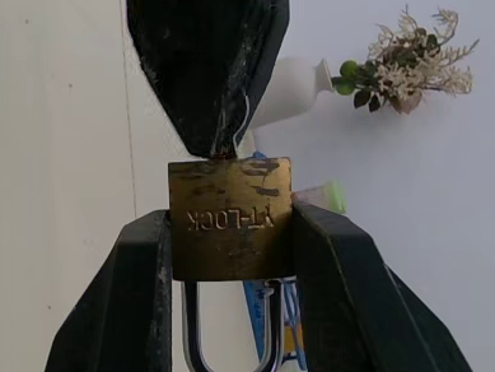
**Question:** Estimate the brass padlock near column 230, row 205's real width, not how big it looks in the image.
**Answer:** 24 millimetres

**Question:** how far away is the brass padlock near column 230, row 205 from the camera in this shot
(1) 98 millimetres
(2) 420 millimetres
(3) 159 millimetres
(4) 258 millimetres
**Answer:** 1

